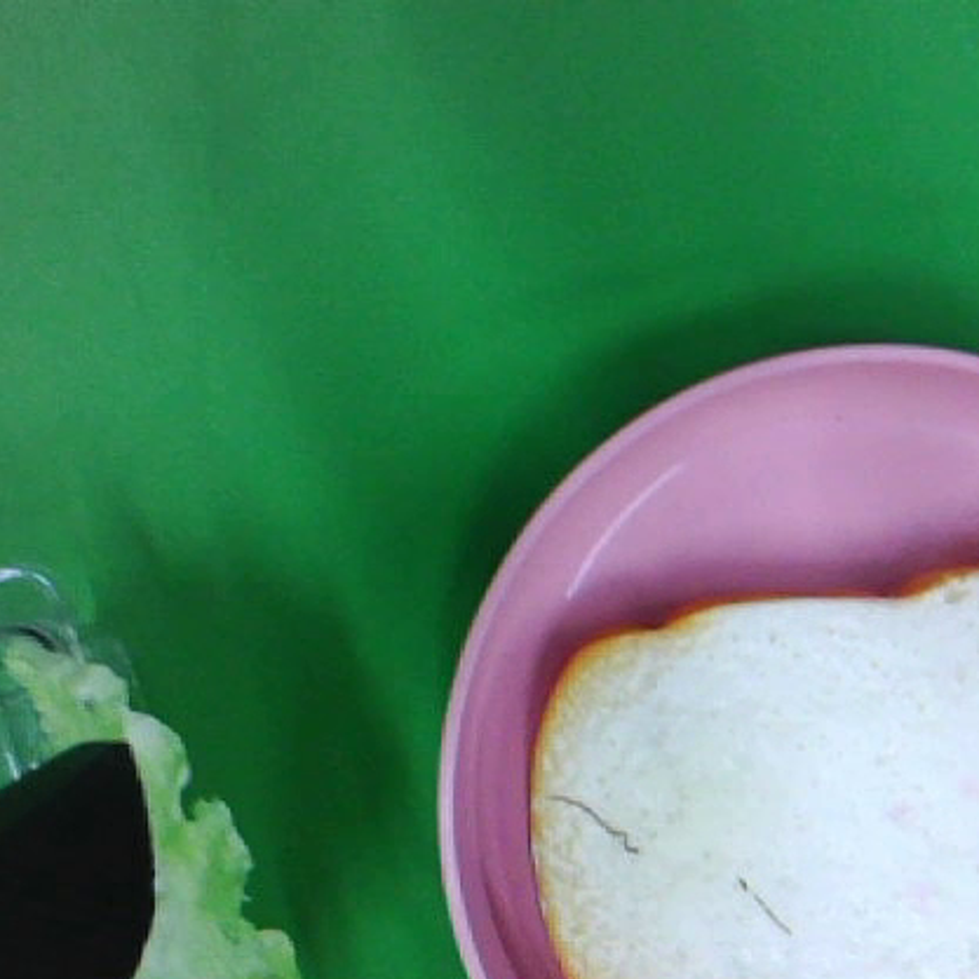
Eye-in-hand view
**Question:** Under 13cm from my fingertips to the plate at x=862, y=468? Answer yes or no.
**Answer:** no

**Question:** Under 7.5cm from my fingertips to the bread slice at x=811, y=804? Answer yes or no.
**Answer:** no

